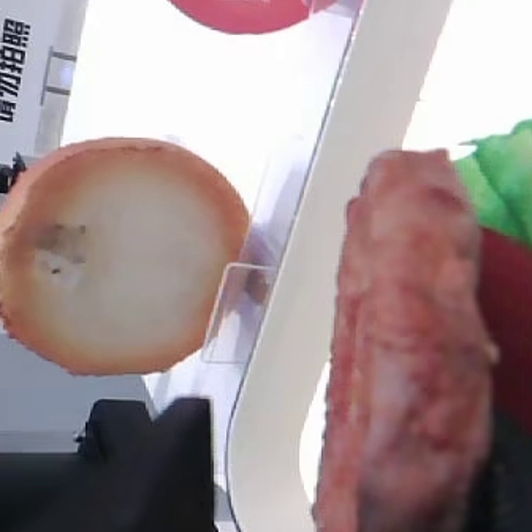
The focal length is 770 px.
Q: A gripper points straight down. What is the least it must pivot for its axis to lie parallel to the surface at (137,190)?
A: 0°
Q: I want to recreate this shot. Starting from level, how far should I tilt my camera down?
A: 26°
